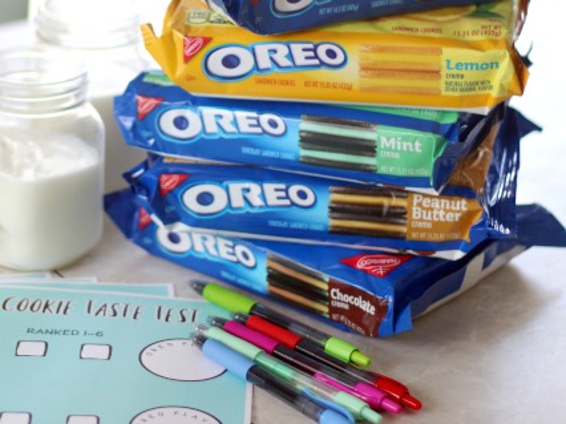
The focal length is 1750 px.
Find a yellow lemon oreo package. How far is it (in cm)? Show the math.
Position in the image: (350, 56)
Endpoints: (148, 51), (522, 61)
Span in the image = sqrt((522 - 148)**2 + (61 - 51)**2) = 374 px
True span ~ 21.7 cm
Depth = focal length * true span / span in the image = 1750 * 21.7 / 374 = 101.5 cm
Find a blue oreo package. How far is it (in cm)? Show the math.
Position in the image: (332, 267)
Endpoints: (109, 215), (564, 243)
Span in the image = sqrt((564 - 109)**2 + (243 - 215)**2) = 456 px
True span ~ 26.7 cm
Depth = focal length * true span / span in the image = 1750 * 26.7 / 456 = 102.5 cm
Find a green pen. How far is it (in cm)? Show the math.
Position in the image: (281, 320)
Endpoints: (191, 282), (370, 362)
Span in the image = sqrt((370 - 191)**2 + (362 - 282)**2) = 196 px
True span ~ 11.2 cm
Depth = focal length * true span / span in the image = 1750 * 11.2 / 196 = 100.0 cm
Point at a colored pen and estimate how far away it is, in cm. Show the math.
Position in the image: (308, 366)
Endpoints: (211, 318), (401, 410)
Span in the image = sqrt((401 - 211)**2 + (410 - 318)**2) = 211 px
True span ~ 11.6 cm
Depth = focal length * true span / span in the image = 1750 * 11.6 / 211 = 96.2 cm
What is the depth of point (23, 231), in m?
1.047
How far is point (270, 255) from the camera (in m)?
1.035
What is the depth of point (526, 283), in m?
1.070
